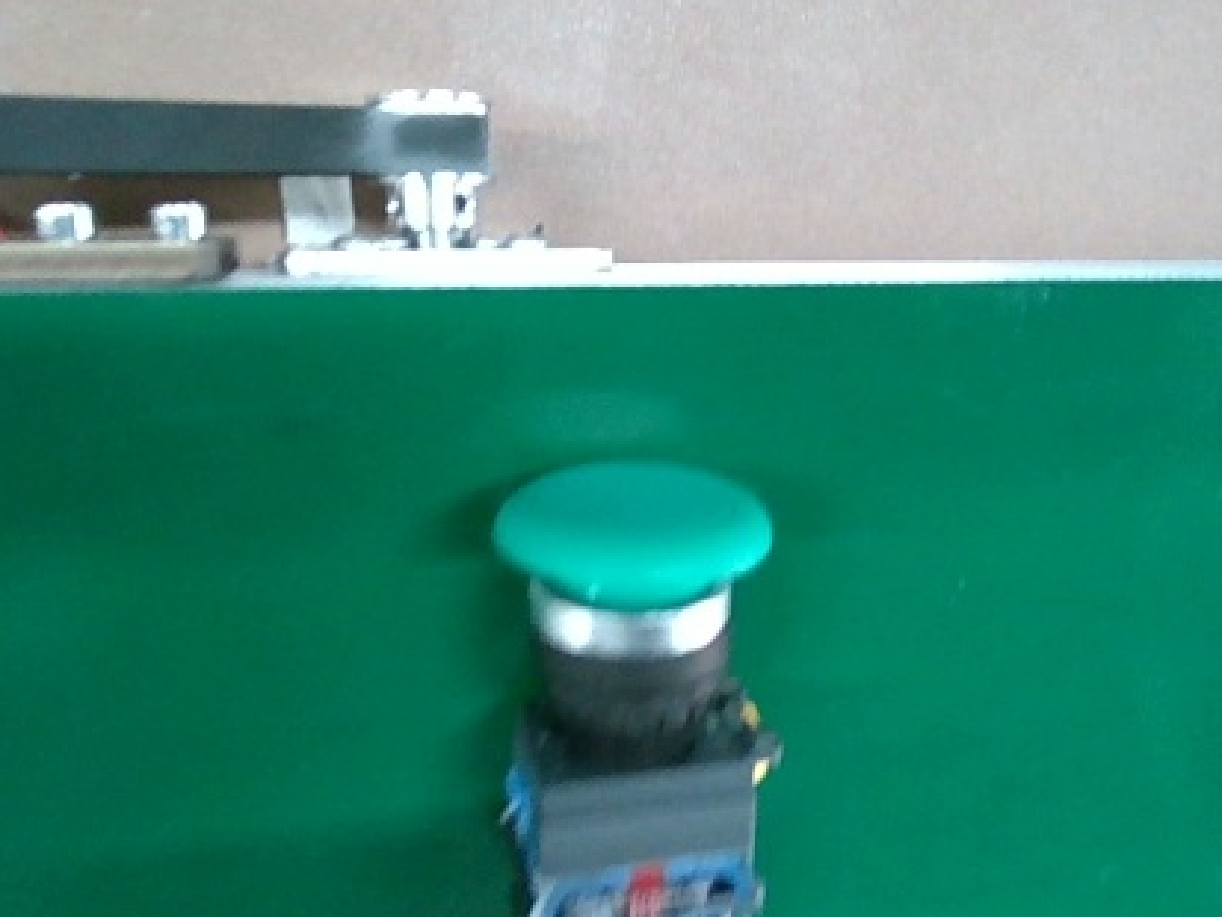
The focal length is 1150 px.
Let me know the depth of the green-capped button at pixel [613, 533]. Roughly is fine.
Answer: 16cm
